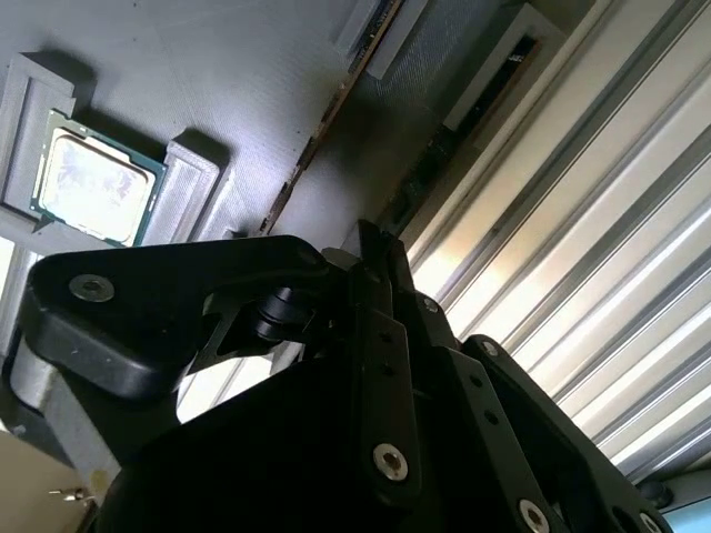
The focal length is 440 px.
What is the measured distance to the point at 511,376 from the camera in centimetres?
10.4

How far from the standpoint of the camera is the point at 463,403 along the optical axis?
8.1 cm

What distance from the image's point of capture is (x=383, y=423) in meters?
0.068

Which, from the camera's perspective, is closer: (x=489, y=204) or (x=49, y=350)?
(x=49, y=350)

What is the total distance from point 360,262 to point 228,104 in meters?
0.068

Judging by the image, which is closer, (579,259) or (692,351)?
(579,259)

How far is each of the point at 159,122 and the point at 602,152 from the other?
153 mm

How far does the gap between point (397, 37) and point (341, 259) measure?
6.3cm

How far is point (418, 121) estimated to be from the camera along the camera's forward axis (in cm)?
14.5

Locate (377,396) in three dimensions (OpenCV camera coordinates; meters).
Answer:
(0.004, 0.022, 0.073)

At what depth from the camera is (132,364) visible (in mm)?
65

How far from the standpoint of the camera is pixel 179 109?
0.141 metres

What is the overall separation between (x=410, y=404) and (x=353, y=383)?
0.011 m

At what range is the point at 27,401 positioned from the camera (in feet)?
0.235

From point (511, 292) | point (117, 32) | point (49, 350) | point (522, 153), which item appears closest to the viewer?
point (49, 350)

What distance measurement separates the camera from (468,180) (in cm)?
16.0

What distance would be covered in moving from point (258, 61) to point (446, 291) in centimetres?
11.1

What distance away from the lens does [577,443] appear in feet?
0.290

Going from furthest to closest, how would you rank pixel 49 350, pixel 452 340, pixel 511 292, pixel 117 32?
pixel 511 292, pixel 117 32, pixel 452 340, pixel 49 350

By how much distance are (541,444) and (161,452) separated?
0.242ft

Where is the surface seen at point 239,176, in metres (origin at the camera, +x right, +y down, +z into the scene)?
(-0.040, -0.031, 0.152)

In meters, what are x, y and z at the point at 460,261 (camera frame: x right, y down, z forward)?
(0.042, -0.002, 0.177)

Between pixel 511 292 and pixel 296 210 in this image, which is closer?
pixel 296 210
